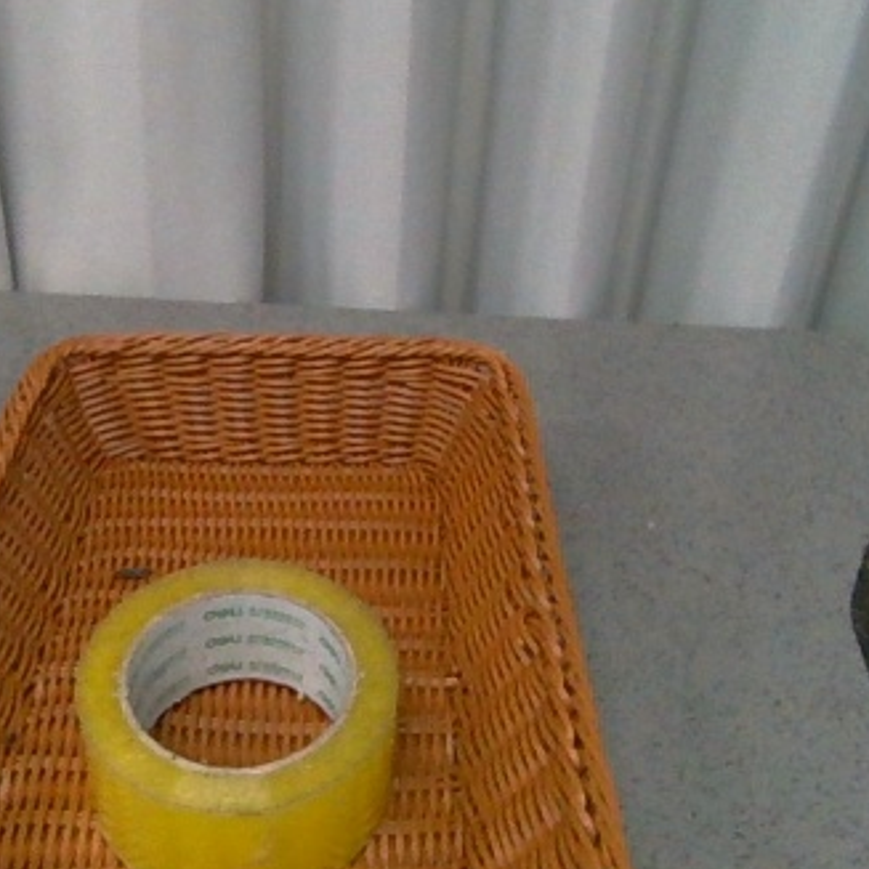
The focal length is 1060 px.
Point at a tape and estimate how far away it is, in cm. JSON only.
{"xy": [224, 838], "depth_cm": 32.3}
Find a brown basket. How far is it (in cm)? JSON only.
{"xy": [370, 461], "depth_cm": 54.8}
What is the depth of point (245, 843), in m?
0.325
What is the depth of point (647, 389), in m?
0.645
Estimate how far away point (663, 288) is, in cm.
72.8
